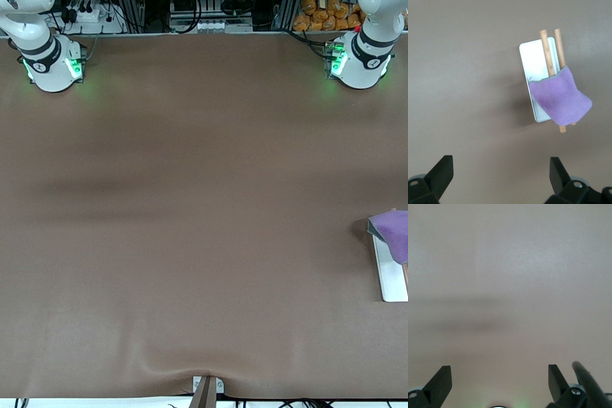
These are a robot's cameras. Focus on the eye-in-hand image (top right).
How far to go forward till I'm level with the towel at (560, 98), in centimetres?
22.1 centimetres.
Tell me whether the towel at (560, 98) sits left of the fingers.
no
